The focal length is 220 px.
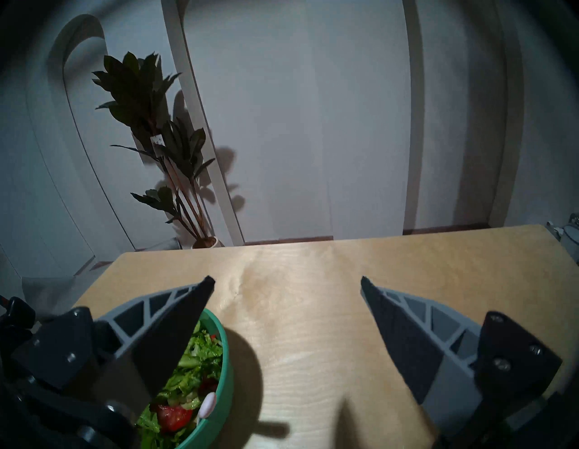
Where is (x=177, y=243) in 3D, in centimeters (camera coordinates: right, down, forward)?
(-93.5, 16.2, 184.8)

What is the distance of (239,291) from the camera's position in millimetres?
434

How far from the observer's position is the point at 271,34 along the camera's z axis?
3.803 feet

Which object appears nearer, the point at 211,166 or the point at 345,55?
the point at 345,55

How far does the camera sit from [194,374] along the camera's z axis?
0.245m

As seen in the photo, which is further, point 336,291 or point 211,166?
point 211,166

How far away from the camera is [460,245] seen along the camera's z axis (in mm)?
417

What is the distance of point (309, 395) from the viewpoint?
25.5 cm

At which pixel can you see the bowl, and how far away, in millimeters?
[226, 373], 223 millimeters

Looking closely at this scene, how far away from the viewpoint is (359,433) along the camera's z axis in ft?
0.674

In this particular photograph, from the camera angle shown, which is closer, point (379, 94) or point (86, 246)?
point (379, 94)

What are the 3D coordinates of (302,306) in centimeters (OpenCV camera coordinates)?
(2.7, 14.2, 37.7)

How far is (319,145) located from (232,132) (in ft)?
2.032

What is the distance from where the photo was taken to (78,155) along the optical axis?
1.620 metres

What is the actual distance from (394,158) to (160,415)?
146.4 centimetres

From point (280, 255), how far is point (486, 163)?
1.724 m

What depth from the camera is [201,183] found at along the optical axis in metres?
1.527

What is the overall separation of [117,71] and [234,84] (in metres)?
0.694
